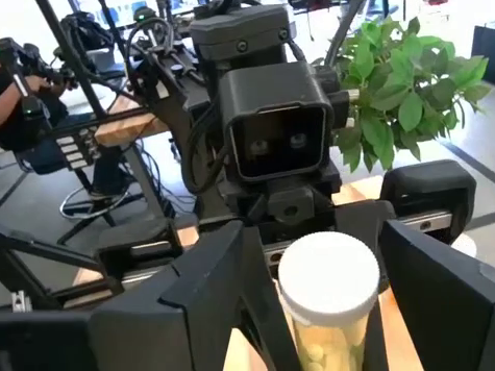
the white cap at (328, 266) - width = 25 mm
